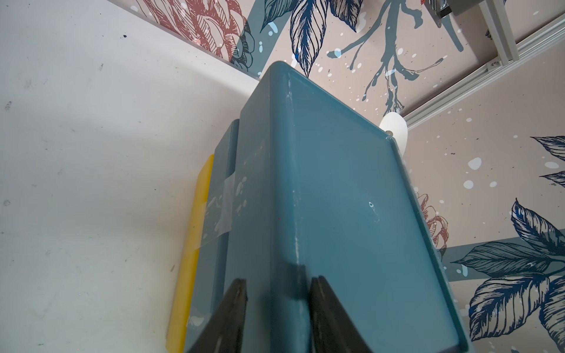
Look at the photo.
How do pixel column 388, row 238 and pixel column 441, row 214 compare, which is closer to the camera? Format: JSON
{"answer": "pixel column 388, row 238"}

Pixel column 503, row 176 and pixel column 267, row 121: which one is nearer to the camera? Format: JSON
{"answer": "pixel column 267, row 121"}

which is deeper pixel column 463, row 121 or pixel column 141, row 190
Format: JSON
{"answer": "pixel column 463, row 121"}

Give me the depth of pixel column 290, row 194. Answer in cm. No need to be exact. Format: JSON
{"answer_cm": 10}

